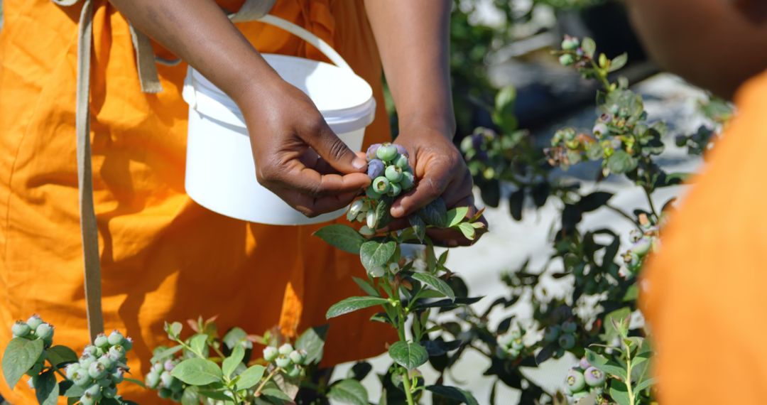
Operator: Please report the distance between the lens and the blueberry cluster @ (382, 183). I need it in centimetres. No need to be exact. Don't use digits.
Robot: one hundred twenty-four centimetres
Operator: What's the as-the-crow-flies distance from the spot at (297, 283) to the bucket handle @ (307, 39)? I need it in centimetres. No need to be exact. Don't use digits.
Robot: twenty-seven centimetres
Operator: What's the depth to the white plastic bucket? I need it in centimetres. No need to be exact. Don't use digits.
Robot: one hundred thirty-seven centimetres
